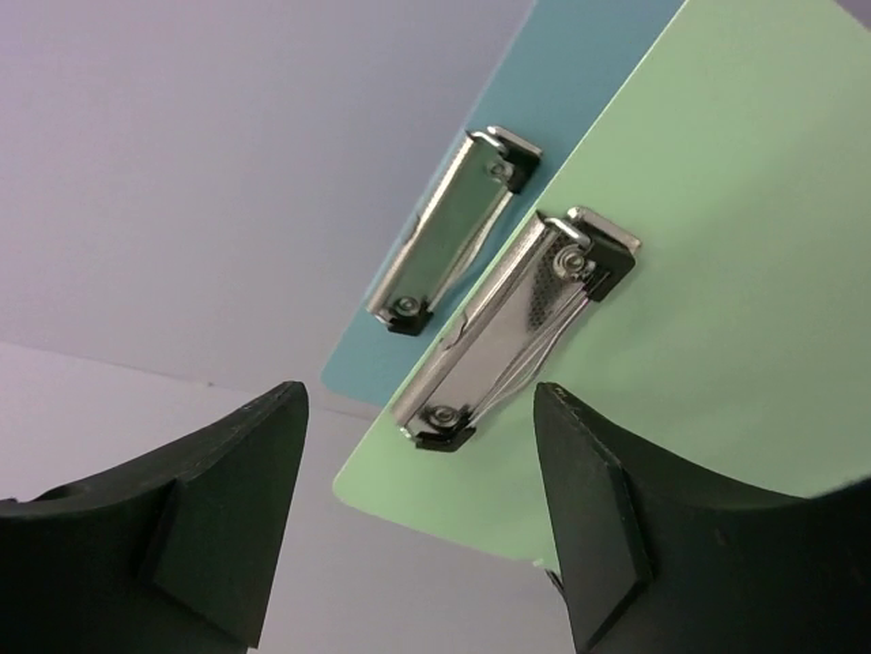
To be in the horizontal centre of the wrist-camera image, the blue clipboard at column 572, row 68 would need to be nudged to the left.
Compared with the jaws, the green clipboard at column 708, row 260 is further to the right in the image.
